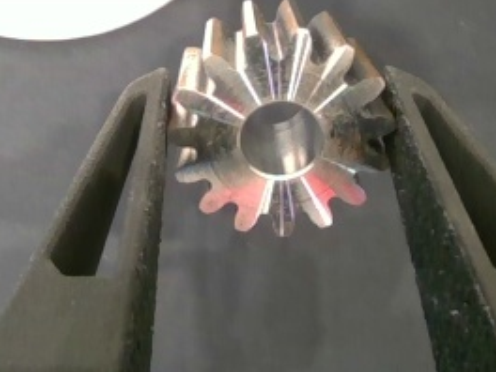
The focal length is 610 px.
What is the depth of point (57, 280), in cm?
7.5
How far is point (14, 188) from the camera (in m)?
0.207
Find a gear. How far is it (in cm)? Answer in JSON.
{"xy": [280, 117], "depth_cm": 11.2}
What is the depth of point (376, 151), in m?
0.114
